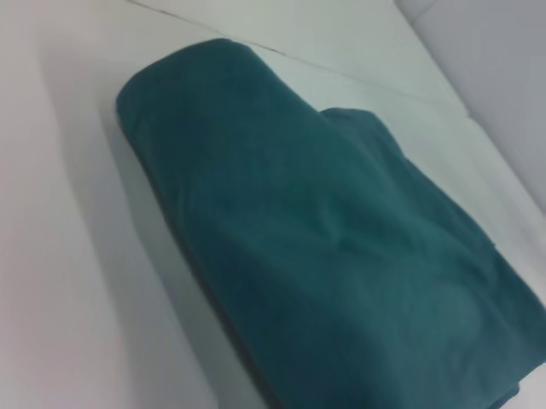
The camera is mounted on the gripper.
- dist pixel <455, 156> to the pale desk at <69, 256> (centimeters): 53.5
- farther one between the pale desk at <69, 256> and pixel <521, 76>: pixel <521, 76>
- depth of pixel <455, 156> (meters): 0.638
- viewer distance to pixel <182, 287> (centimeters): 23.5
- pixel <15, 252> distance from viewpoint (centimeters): 19.3
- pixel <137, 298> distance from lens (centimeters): 21.6
